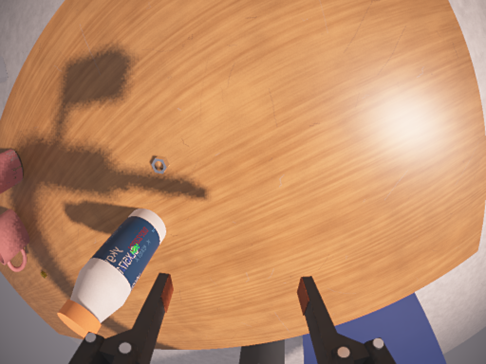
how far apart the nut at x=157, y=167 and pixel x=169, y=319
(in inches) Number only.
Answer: 10.2
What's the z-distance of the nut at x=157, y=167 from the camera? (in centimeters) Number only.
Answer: 18.1
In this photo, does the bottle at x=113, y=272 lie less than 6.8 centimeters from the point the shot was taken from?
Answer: No
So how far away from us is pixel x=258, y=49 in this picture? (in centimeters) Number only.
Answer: 13.8
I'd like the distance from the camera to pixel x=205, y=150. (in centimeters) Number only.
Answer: 17.3
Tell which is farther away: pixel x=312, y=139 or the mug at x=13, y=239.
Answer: mug at x=13, y=239
